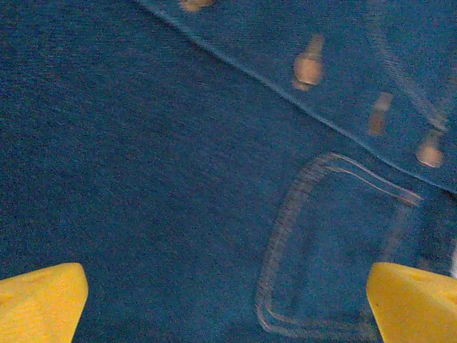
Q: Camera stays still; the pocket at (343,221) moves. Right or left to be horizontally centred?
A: left
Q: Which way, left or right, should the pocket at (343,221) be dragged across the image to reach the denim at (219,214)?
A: left
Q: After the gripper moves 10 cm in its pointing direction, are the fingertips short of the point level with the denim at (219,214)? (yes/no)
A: No
